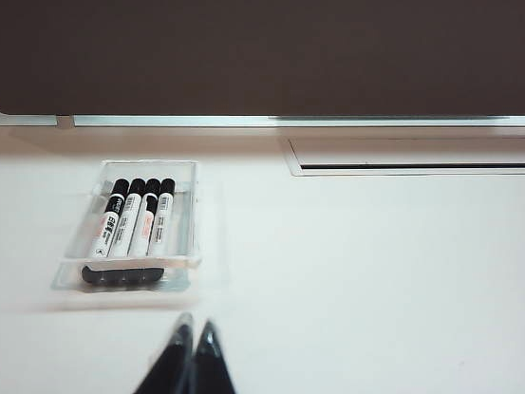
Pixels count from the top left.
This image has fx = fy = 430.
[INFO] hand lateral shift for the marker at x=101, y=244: left: 4.1 inches
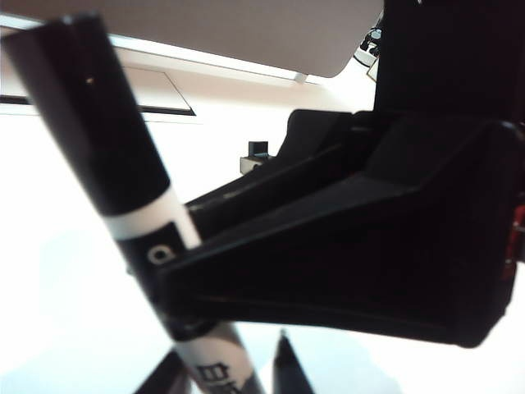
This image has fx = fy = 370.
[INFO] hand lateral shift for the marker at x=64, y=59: left: 0.8 inches
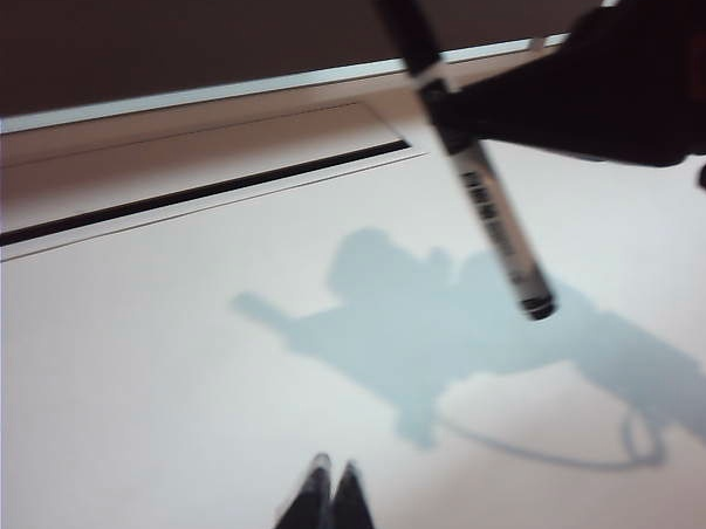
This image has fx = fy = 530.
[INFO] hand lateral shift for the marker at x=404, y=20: right: 0.6 inches
